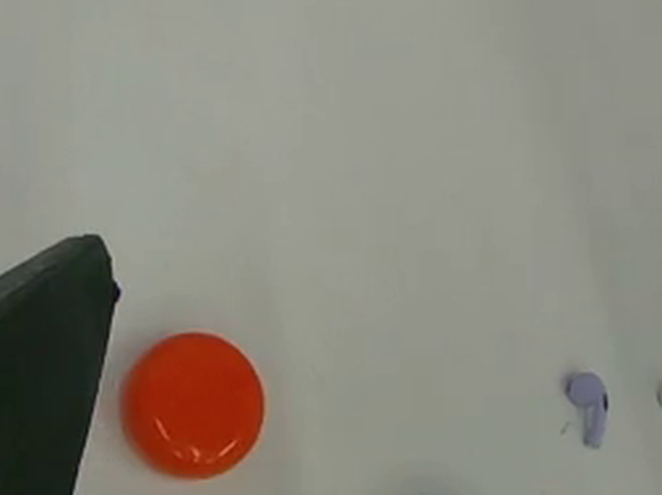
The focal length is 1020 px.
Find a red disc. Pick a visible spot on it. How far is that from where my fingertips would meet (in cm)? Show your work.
Where the fingertips would meet: pixel (401, 254), depth ≈ 14.9 cm
Red disc: pixel (196, 386), depth ≈ 34.2 cm
Ahead = object depth - fingertip depth = 34.2 - 14.9 = 19.3 cm
Right of the fingertips ≈ -7.2 cm
Down from the fingertips ≈ 7.0 cm
Straight-line distance = sqrt(ahead^2 + right^2 + down^2) = sqrt(19.3^2 + (-7.2)^2 + 7.0^2) = 21.8 cm
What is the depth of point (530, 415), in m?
0.439
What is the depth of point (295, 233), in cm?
41.8
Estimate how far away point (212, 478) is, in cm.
34.8
